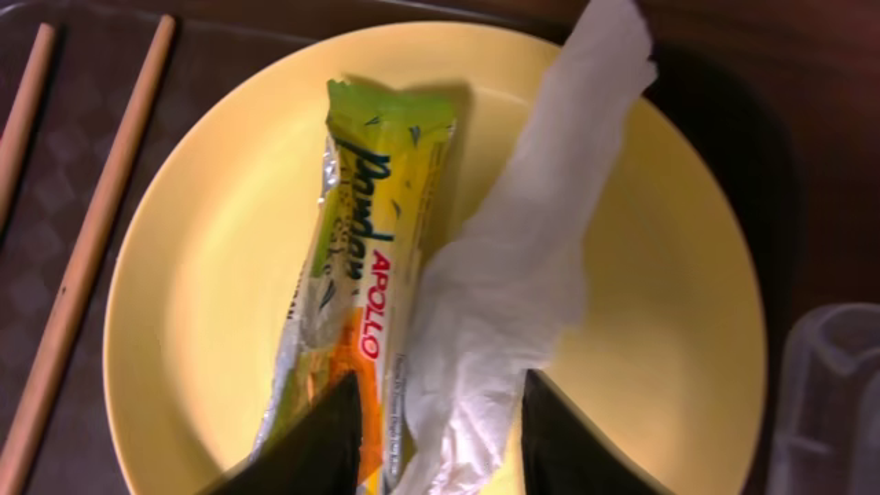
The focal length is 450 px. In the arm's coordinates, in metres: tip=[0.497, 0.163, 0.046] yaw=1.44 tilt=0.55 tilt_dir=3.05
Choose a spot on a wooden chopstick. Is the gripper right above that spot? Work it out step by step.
Wooden chopstick: pixel (41, 389)
Spot straight below the gripper: (438, 381)
Offset right in the picture ≈ -0.129 m
Offset up in the picture ≈ -0.006 m
Picture right, in the arm's axes = (cos(yaw), sin(yaw)) = (cos(1.44), sin(1.44)) = (0.130, 0.991)
Picture up, in the arm's axes = (-sin(yaw), cos(yaw)) = (-0.991, 0.130)
Move = offset right · picture right + offset up · picture up = -0.129 · (0.130, 0.991) + (-0.006) · (-0.991, 0.130) = (-0.011, -0.129) m
Goal = tip + move = (0.497, 0.163) + (-0.011, -0.129) = (0.486, 0.034) m
Length of the move = √((-0.011)² + (-0.129)²) = 0.129 m
Lined up (within 0.02 m)? 0.129 ≥ 0.02, so no
